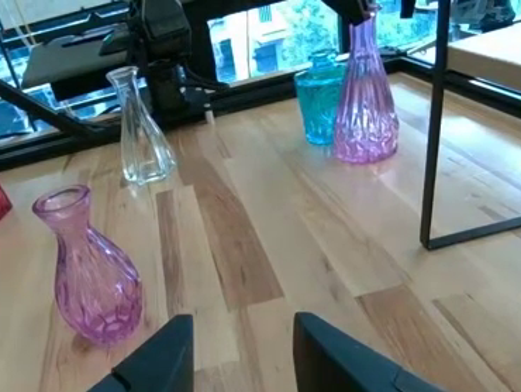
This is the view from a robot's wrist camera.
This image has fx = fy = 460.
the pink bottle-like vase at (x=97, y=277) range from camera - 30 centimetres
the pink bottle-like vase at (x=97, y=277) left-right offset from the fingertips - left: 8 centimetres
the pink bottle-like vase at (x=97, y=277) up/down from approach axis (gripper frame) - down: 7 centimetres
